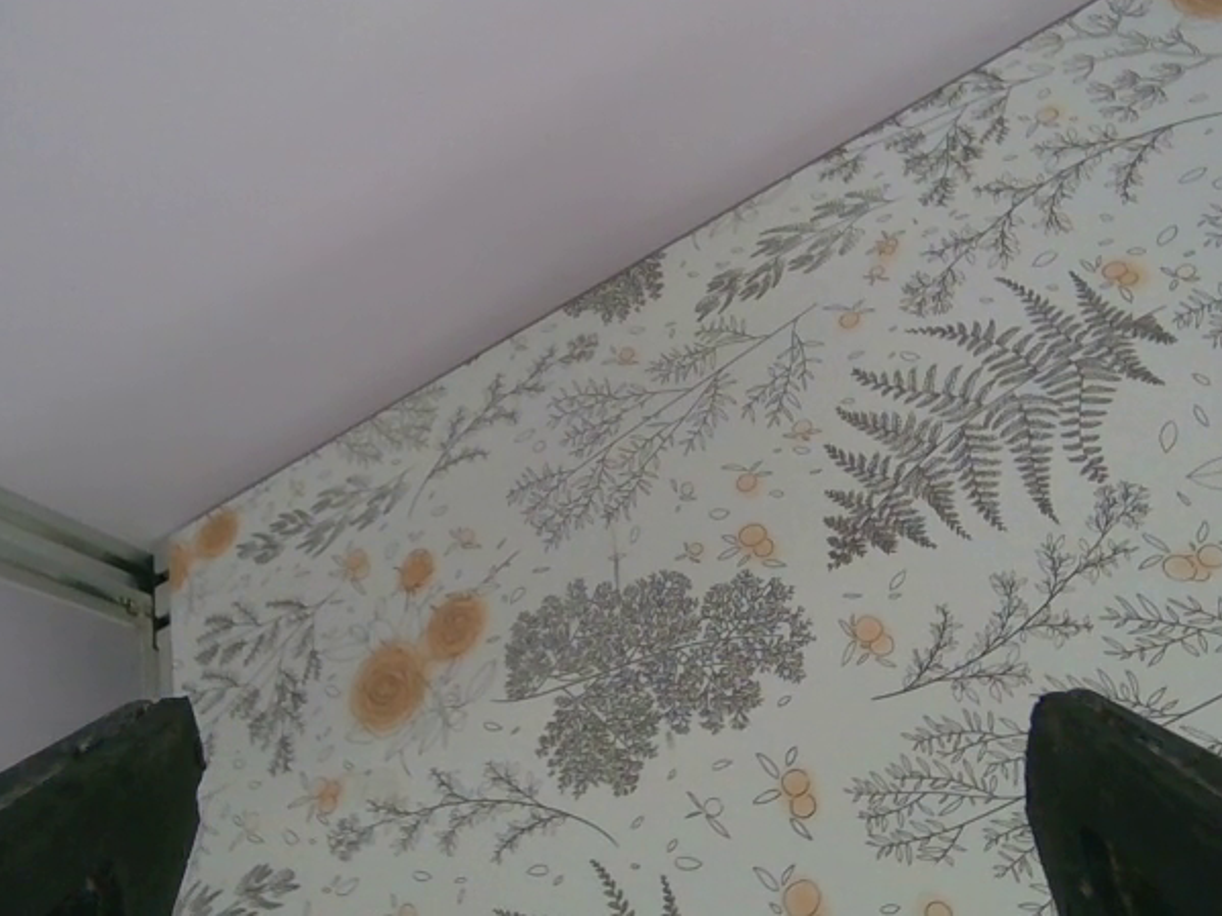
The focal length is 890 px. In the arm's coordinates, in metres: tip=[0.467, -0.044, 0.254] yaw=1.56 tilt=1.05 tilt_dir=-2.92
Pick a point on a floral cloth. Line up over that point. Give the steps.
Floral cloth: pixel (980, 437)
Where the gripper would land: (894, 903)
Error right in the image ≈ 0.061 m
Error up in the image ≈ 0.159 m
Image right, in the arm's axes = (cos(yaw), sin(yaw)) = (cos(1.56), sin(1.56)) = (0.011, 1.000)
Image up, in the arm's axes = (-sin(yaw), cos(yaw)) = (-1.000, 0.011)
Move = error right · image right + error up · image up = 0.061 · (0.011, 1.000) + 0.159 · (-1.000, 0.011) = (-0.158, 0.063) m
New position = tip + move = (0.467, -0.044) + (-0.158, 0.063) = (0.309, 0.019) m
Length of the move = √((-0.158)² + 0.063²) = 0.170 m
Already lined up (within 0.02 m)? 0.170 ≥ 0.02, so no
